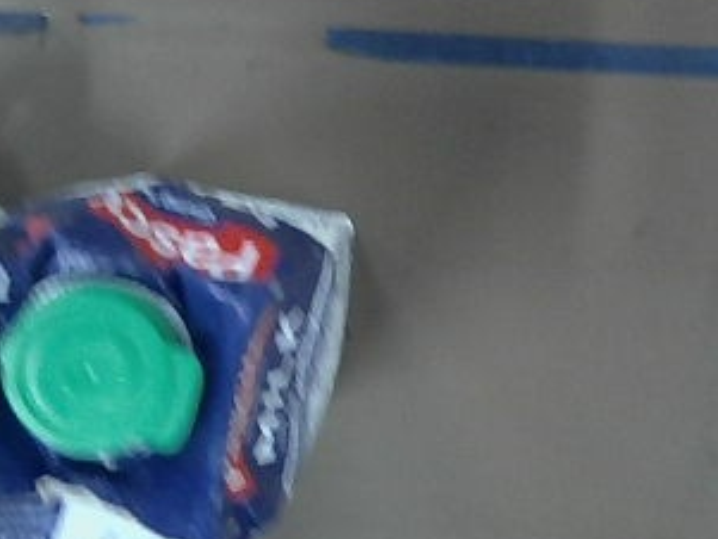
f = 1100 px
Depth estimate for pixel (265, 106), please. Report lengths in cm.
39.8
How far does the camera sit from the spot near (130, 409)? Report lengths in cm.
22.5
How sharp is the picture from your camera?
The picture is blurry, with smeared edges and lettering that is hard to read.
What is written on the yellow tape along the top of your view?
The tape is blue, with no visible writing.
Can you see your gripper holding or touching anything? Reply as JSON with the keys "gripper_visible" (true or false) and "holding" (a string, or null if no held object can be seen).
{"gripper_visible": false, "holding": null}
